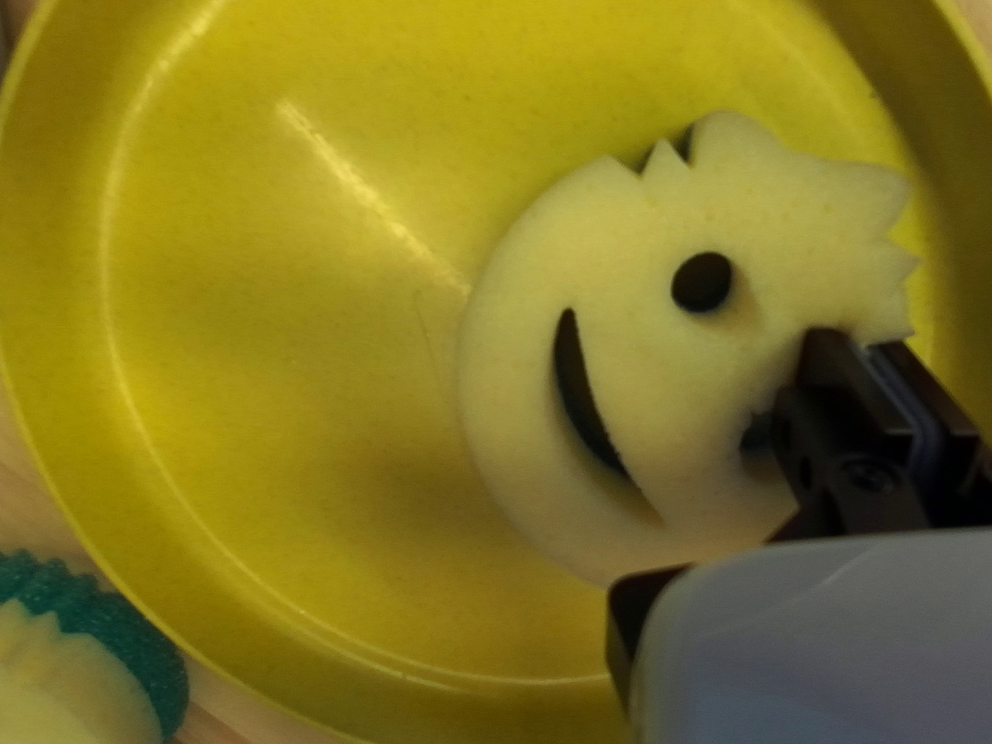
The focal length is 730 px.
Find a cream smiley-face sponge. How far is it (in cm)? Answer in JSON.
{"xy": [624, 247], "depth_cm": 15.8}
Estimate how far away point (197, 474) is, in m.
0.217
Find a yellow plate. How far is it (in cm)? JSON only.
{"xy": [240, 344], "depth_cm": 20.0}
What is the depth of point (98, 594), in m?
0.239
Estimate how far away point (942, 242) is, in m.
0.178
